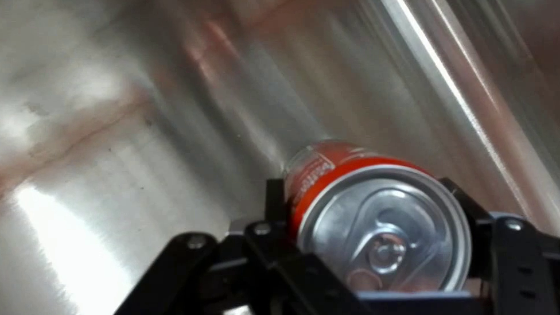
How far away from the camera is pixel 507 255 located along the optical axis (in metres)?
0.101

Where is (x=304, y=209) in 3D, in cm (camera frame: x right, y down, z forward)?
(0.8, 1.7, 13.9)

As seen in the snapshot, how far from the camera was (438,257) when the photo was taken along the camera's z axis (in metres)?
0.138

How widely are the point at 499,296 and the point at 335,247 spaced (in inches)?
2.26

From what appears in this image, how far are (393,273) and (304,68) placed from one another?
11.2 cm

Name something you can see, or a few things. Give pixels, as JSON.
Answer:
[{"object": "sink floor", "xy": [180, 183]}]

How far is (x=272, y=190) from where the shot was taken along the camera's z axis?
6.02 inches

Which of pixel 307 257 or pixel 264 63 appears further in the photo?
pixel 264 63

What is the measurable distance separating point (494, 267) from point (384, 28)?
0.143 metres

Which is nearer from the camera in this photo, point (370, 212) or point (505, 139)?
point (370, 212)

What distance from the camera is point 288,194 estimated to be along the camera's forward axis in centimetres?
16.1

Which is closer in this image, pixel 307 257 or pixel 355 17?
pixel 307 257

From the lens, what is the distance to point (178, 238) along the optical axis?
0.384 feet

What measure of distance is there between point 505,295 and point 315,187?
0.067m

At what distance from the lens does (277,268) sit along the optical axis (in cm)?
9.8

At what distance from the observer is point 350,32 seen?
209 mm

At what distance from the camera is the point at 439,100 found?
0.212 meters

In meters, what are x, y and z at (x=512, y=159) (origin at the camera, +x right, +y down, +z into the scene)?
(0.118, 0.001, 0.213)
